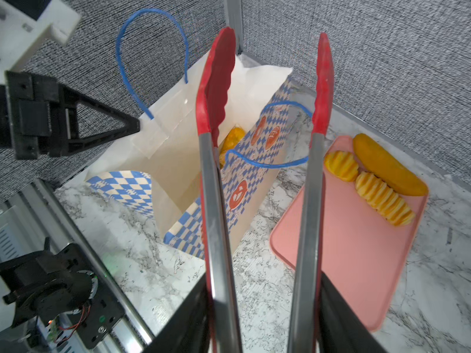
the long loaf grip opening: 2.3 in
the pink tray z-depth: 17.9 in
